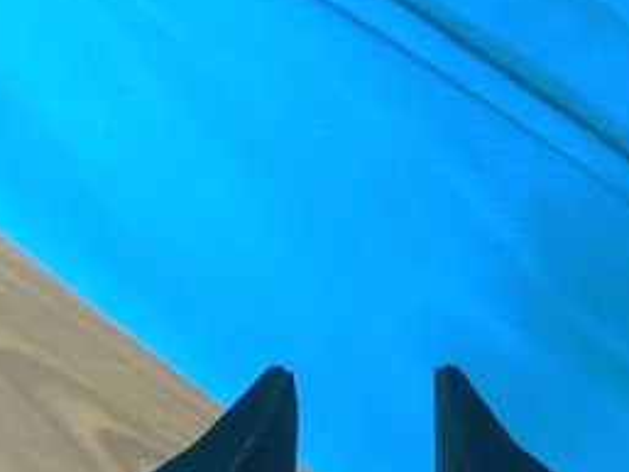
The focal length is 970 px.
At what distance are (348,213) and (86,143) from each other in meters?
0.061

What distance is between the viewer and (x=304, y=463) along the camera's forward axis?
21.8 cm

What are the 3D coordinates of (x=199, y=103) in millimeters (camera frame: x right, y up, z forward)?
(-22, 26, 195)

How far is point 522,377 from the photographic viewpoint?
185 mm

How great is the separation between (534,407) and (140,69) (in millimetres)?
103

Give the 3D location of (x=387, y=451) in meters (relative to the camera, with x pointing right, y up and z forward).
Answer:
(0.016, -0.046, 0.206)

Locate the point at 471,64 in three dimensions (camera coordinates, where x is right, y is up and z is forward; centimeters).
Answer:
(2.8, 3.0, 16.8)

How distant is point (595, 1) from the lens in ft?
0.508

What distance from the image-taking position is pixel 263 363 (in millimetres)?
212

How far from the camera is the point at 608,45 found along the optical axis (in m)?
0.156

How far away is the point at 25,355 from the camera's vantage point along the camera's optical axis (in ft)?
0.801

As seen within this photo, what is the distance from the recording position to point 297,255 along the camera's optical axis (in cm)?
19.8

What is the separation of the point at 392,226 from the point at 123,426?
94 millimetres

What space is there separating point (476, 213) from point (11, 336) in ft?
0.416

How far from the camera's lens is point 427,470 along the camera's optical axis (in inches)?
8.01

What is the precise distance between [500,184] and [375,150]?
0.025 m

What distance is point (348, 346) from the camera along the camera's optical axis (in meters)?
0.200

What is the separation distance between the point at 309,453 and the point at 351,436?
0.012 meters
